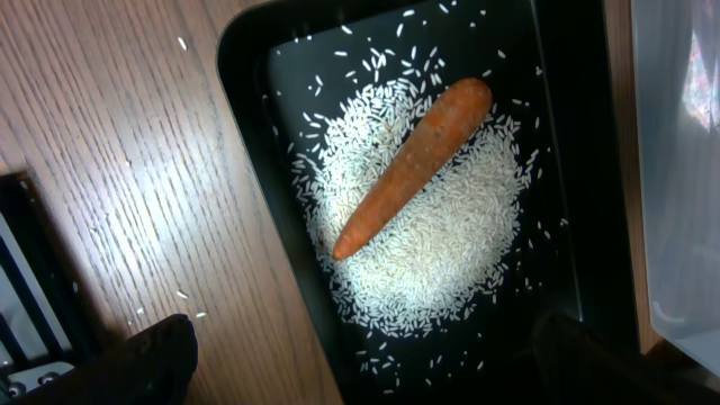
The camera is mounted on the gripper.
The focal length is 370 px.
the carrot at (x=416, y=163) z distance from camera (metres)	0.20
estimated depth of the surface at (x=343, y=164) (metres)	0.22
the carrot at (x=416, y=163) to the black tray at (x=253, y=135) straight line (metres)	0.09
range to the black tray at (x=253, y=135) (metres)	0.19
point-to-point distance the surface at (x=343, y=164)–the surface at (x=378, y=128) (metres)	0.03
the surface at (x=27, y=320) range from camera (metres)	0.20
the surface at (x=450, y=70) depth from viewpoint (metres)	0.21
